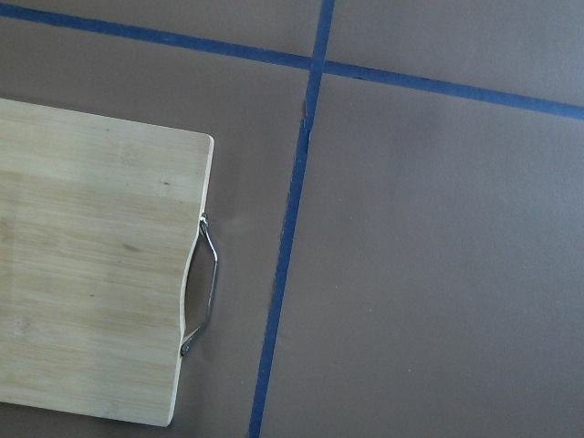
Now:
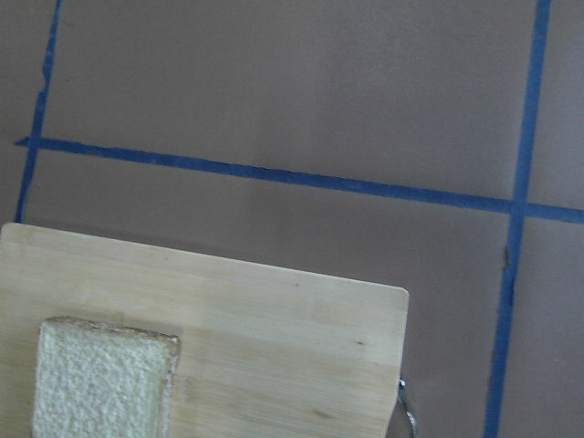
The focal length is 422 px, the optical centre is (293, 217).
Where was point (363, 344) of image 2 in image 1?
[169, 184]
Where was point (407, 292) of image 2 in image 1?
[211, 138]
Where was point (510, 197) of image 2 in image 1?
[311, 54]
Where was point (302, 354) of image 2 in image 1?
[112, 194]
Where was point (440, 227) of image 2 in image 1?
[247, 81]
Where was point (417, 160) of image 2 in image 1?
[228, 15]
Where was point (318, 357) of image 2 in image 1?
[128, 196]
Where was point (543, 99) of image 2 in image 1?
out of view
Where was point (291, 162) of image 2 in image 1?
[106, 12]
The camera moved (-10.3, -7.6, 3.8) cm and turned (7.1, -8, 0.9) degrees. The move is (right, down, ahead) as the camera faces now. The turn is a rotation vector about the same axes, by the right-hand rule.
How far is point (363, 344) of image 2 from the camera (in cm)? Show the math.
Match in image 1: (169, 184)
Lens distortion: small
With the camera's turn undone = (169, 184) rotated by (-7.1, 8, -0.9) degrees = (231, 238)
Parallax in x = 231 − 363 = -132 px
Pixels from centre = 231 − 293 = -62 px
Depth = (focal length × move right − pixels from centre × move ahead) ÷ parallax = (422 × (-10.3) − (-62) × 3.8) ÷ (-132) = (-4346.6 − (-235.6)) ÷ (-132) = -4111 ÷ (-132) = 31.1 cm
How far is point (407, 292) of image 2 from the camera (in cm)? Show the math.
Match in image 1: (211, 138)
Lens distortion: small
With the camera's turn undone = (211, 138) rotated by (-7.1, 8, -0.9) degrees = (271, 193)
Parallax in x = 271 − 407 = -136 px
Pixels from centre = 271 − 293 = -22 px
Depth = (focal length × move right − pixels from centre × move ahead) ÷ parallax = (422 × (-10.3) − (-22) × 3.8) ÷ (-136) = (-4346.6 − (-83.6)) ÷ (-136) = -4263 ÷ (-136) = 31.3 cm
